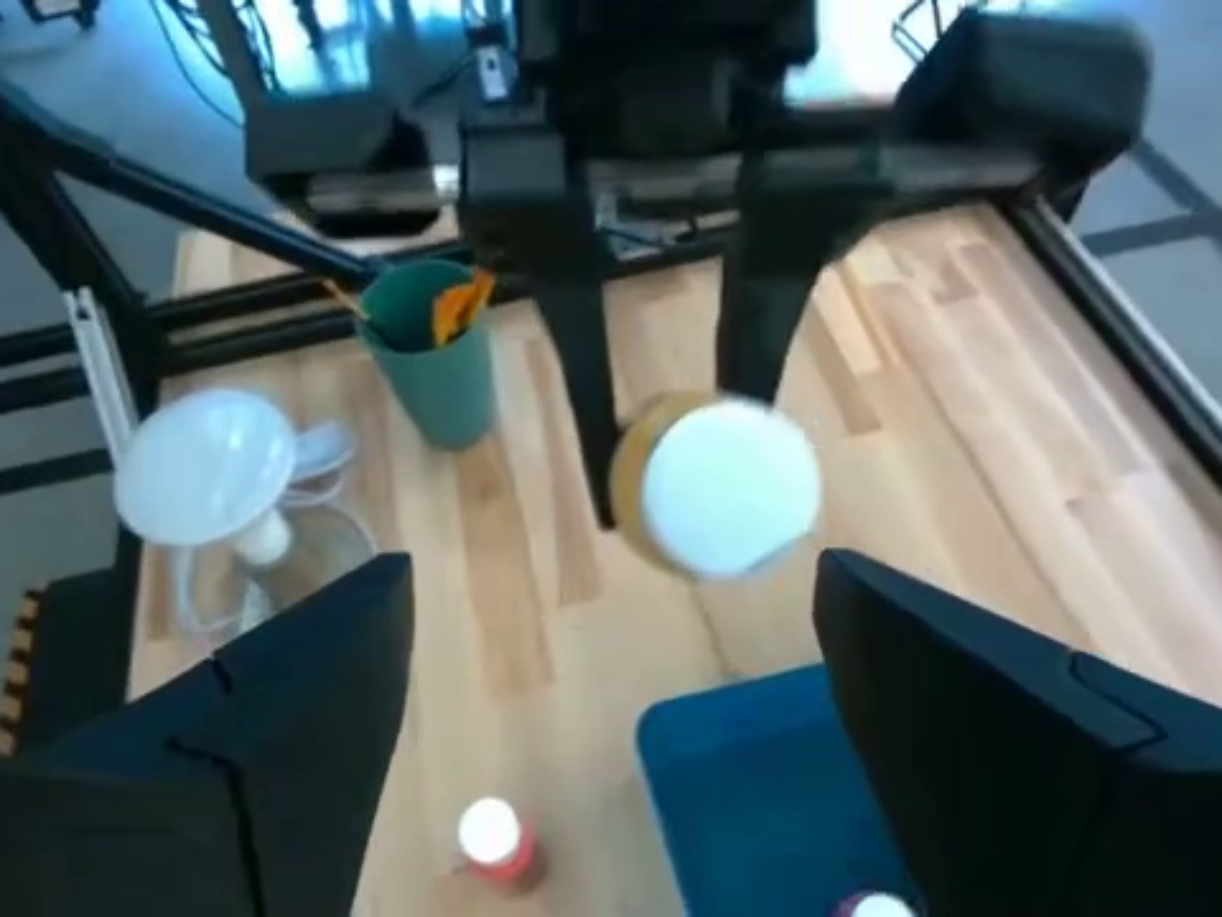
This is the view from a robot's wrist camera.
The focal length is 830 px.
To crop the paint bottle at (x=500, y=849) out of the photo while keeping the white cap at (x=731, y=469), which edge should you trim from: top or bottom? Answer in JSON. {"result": "bottom"}
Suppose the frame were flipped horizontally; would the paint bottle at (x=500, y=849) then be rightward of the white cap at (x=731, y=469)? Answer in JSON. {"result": "yes"}
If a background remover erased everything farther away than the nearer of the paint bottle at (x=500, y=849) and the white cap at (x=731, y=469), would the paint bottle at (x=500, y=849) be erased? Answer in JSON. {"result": "yes"}
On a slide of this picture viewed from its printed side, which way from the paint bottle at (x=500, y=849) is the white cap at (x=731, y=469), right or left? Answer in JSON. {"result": "right"}
